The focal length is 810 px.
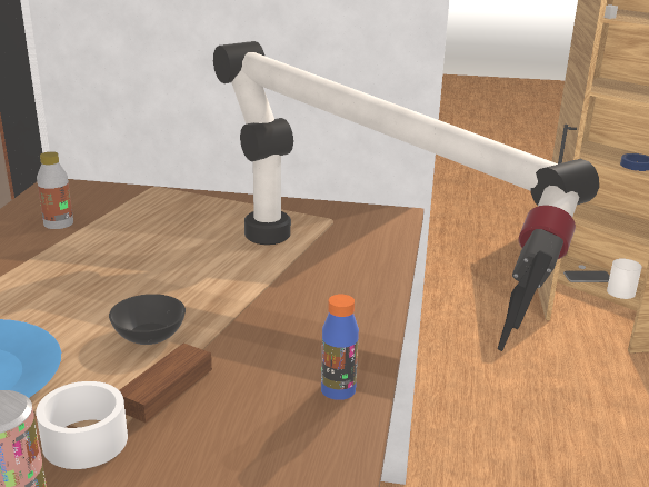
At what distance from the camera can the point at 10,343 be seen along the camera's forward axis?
103.8 cm

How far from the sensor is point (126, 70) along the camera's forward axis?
1555 mm

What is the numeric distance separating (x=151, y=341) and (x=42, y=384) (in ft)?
0.494

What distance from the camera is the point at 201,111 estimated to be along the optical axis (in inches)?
61.56

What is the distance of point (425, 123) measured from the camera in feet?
3.797

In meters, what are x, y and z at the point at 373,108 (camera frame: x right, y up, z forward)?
(0.072, 0.196, 1.191)

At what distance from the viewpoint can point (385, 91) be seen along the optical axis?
1.488 metres

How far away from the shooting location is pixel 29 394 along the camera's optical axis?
3.028ft

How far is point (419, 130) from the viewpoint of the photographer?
3.800ft

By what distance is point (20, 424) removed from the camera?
2.372 feet

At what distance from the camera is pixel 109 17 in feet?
4.974

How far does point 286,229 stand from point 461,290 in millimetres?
1485

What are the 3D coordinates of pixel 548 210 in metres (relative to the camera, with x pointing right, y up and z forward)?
(0.278, 0.040, 1.022)

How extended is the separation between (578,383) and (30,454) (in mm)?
1809

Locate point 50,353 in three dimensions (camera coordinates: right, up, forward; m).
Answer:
(-0.346, -0.138, 1.006)
